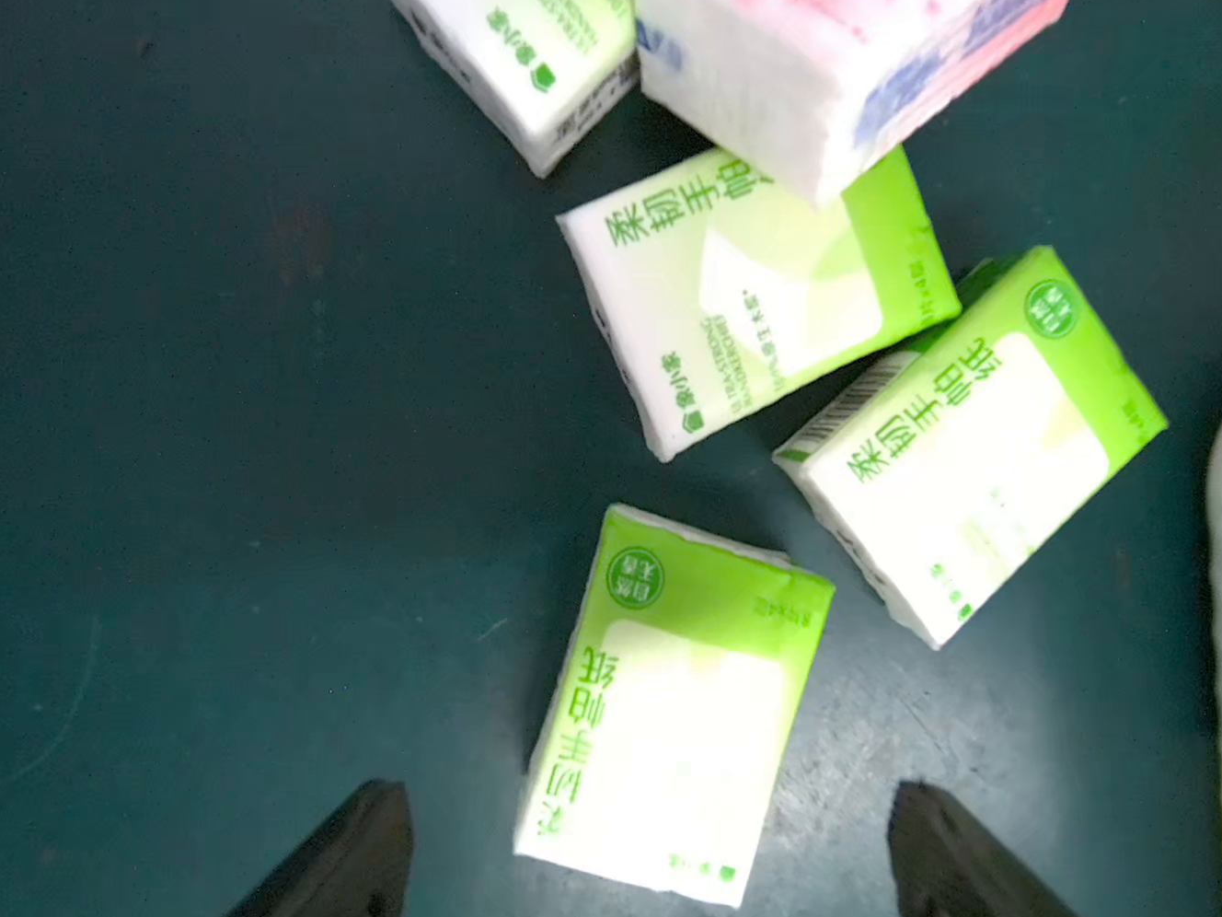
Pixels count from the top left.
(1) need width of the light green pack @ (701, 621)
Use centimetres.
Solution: 5.1 centimetres
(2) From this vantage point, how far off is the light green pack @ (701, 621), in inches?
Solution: 5.2 inches
